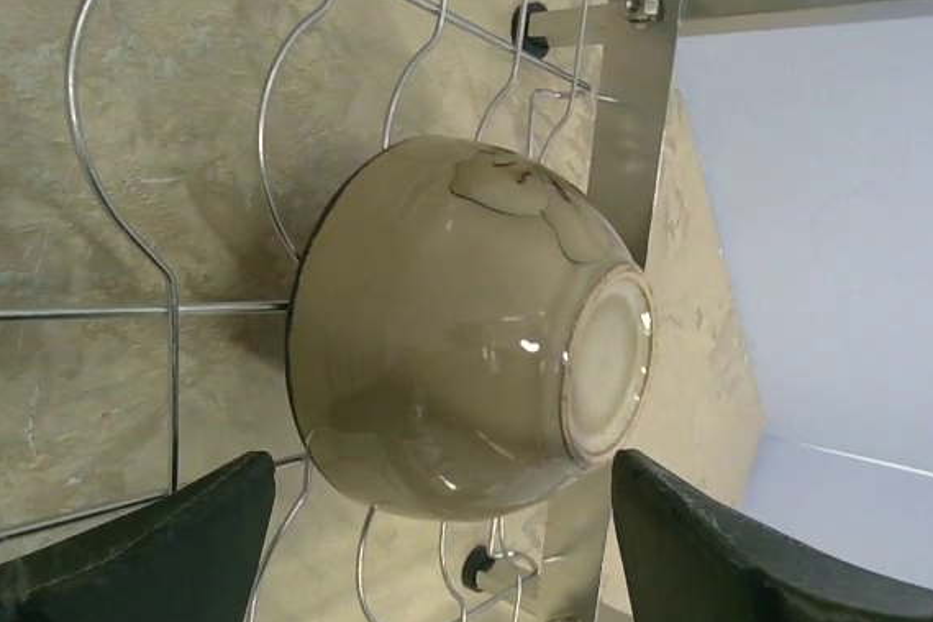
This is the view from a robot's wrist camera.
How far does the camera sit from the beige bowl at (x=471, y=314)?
0.138 m.
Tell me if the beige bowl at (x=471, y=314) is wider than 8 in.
No.
